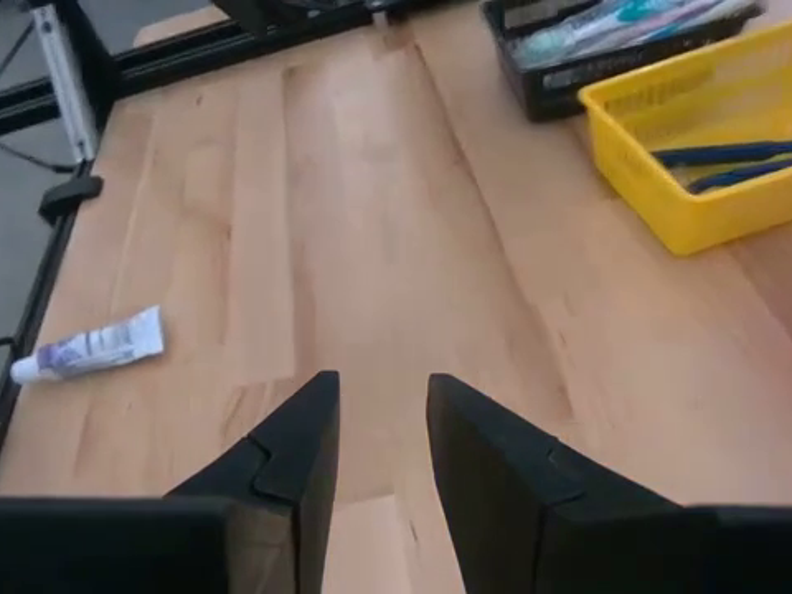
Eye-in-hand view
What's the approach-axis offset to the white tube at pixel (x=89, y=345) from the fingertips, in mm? I'd say 215 mm.
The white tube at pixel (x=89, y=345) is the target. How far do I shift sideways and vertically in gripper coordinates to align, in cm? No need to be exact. To center the white tube at pixel (x=89, y=345) on the tool axis, the gripper moves 17 cm left and 9 cm down.
